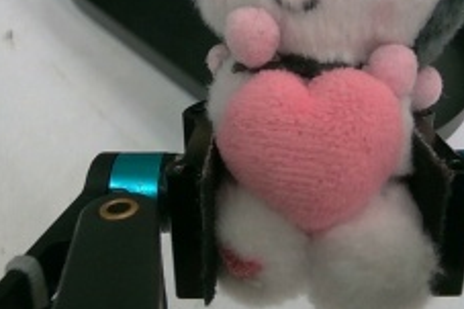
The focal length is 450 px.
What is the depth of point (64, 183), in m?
0.23
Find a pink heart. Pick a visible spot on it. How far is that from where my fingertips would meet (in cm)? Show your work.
Where the fingertips would meet: pixel (292, 142), depth ~ 11.2 cm
Pink heart: pixel (309, 138), depth ~ 6.9 cm
Forward = object depth - fingertip depth = 6.9 - 11.2 = -4.3 cm
Right of the fingertips ~ -0.1 cm
Down from the fingertips ~ -0.3 cm
Distance = sqrt(forward**2 + right**2 + down**2) = sqrt((-4.3)**2 + (-0.1)**2 + (-0.3)**2) = 4.3 cm
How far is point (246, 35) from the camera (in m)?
0.07
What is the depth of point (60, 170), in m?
0.23
